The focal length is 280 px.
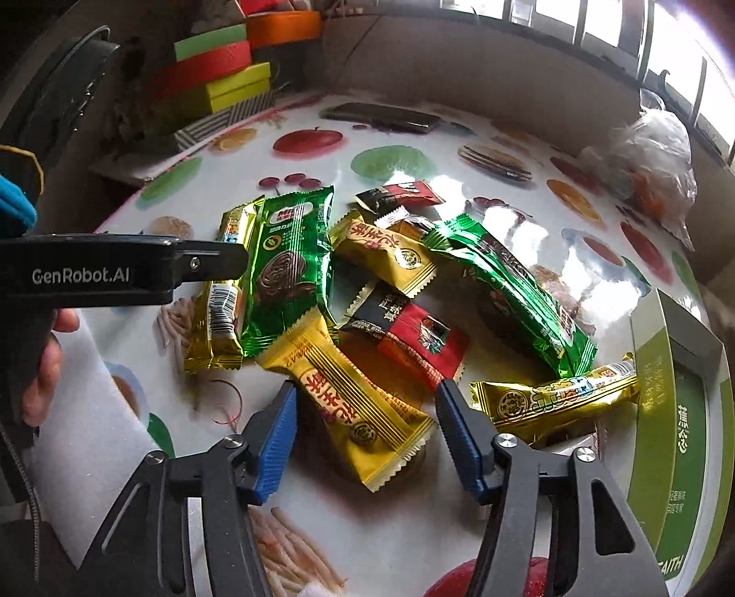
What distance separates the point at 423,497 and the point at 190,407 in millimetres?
123

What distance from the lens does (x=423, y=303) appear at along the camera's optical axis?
15.6 centimetres

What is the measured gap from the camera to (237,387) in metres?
0.129

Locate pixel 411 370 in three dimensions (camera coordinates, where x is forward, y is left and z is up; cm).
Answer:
(12.9, -2.1, -2.7)

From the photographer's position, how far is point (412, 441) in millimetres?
106

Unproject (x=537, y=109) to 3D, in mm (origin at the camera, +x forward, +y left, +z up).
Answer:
(344, -312, 372)

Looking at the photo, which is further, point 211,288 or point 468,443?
point 211,288

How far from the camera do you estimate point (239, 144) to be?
11.66 inches

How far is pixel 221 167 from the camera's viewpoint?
0.853ft

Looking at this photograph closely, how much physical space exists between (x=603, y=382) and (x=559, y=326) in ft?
0.135

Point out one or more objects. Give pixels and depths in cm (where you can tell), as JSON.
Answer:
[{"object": "green-and-white box", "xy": [679, 413]}, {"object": "tabletop", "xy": [414, 543], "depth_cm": 9.0}]

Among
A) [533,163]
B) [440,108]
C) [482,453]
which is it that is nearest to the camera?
[482,453]

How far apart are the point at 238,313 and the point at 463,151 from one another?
300 mm

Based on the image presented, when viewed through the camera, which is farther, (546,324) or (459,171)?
(459,171)

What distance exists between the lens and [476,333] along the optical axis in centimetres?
14.7

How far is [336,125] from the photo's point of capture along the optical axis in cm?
32.1

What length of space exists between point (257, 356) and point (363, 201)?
0.138 metres

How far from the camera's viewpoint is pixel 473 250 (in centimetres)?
14.4
